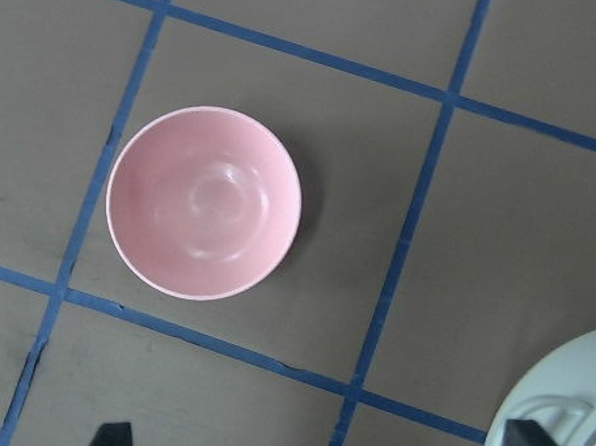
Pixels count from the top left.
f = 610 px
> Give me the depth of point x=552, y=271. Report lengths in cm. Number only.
46.8
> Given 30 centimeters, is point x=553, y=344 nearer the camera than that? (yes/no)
No.
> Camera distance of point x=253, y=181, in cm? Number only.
45.8
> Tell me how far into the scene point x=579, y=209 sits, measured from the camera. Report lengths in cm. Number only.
47.0
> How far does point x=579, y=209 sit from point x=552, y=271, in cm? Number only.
5.2
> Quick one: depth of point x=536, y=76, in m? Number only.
0.477
